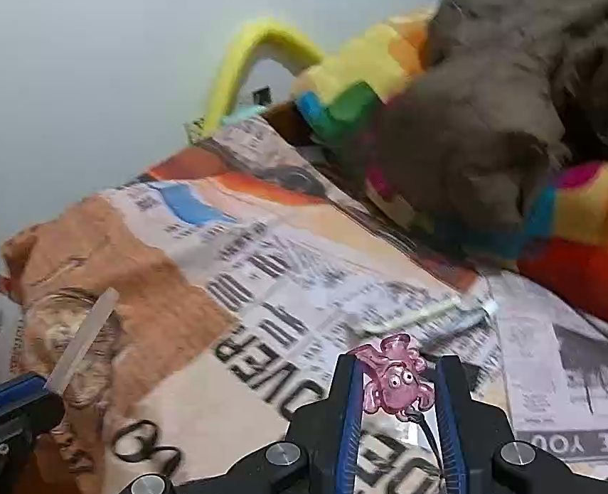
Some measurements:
**Question:** is the camera less than 470 millimetres away from the spot at column 505, row 200
True or false?
**Answer:** True.

**Question:** Estimate depth: the spot at column 17, row 193. (in mm) Leave out the unit.
**Answer:** 1044

**Question:** Camera distance of the spot at column 315, row 392 in mm? Leave out the unit.
**Answer:** 346

**Question:** How far away does the spot at column 389, row 236 sit from the point where this was shot in mm? Leave out the unit.
**Answer:** 480

**Question:** Camera distance of the spot at column 412, row 157 in mm? Leave out the unit.
**Answer:** 427

**Question:** What's the distance between the spot at column 412, row 157 and the spot at column 389, row 236 in mm? Leave out the unit.
**Answer:** 96

**Question:** Which one is farther, camera-wise: the spot at column 566, row 349 or the small pink translucent octopus-shaped charm @ column 395, row 379?
**Answer:** spot at column 566, row 349

**Question:** Checking: how far is the spot at column 292, row 475 from my camera right now in mm? Leave out the unit.
**Answer:** 72

